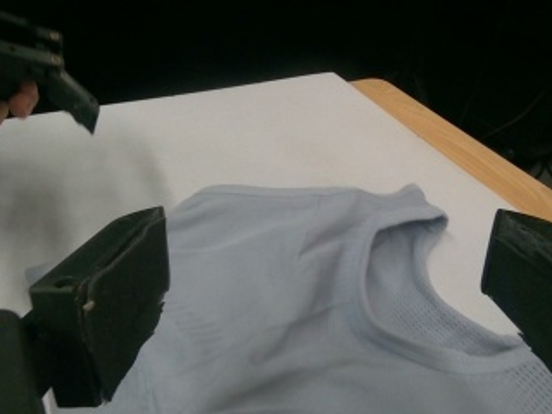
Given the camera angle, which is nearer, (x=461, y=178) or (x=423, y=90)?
(x=461, y=178)

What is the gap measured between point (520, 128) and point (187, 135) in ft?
4.561

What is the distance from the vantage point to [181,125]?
0.446m

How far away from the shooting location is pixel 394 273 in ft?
0.953

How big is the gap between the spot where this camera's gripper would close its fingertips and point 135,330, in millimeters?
57

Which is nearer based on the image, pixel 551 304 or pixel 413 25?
pixel 551 304

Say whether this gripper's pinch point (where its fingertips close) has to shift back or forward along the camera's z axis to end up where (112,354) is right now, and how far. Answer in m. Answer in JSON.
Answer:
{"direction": "back", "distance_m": 0.043}

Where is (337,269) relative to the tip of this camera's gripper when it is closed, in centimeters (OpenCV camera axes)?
(3.0, 3.7, 14.6)

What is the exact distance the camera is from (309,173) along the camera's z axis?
0.389 m

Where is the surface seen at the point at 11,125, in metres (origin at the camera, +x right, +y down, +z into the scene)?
(-0.293, -0.091, 0.421)

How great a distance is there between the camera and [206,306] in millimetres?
228

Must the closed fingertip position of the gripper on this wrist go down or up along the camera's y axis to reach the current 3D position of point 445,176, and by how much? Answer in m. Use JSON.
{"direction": "up", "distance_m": 0.039}

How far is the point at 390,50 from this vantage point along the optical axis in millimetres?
1320

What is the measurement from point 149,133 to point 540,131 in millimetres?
1428

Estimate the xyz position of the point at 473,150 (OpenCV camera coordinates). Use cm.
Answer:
(25.4, -7.2, 47.3)

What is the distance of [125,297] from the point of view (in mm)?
73

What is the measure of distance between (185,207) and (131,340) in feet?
0.695

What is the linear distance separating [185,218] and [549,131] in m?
1.624

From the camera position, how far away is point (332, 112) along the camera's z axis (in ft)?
1.601

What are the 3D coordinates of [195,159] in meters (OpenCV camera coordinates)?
(-0.084, -0.050, 0.395)

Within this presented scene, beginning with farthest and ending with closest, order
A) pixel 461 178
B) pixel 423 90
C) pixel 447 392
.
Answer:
pixel 423 90 → pixel 461 178 → pixel 447 392

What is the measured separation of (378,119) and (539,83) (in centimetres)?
112.7

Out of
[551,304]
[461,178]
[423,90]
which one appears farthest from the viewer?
[423,90]

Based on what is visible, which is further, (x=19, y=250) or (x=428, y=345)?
(x=19, y=250)

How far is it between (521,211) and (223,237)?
0.321 m

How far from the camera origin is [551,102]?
125.2cm

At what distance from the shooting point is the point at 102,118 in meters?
0.444
